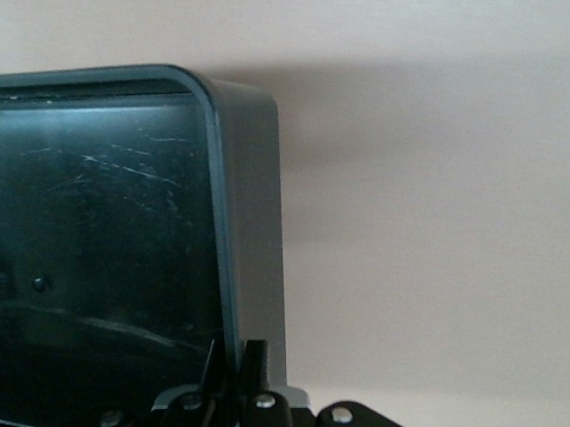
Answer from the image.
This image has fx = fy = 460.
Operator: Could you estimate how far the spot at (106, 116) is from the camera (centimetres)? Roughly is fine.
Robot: 24
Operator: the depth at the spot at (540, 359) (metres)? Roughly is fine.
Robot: 0.37
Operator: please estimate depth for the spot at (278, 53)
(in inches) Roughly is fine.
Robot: 12
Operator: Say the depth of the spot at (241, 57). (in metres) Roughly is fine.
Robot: 0.31
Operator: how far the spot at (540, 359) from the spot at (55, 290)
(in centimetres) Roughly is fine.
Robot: 36
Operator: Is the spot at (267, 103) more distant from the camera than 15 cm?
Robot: yes
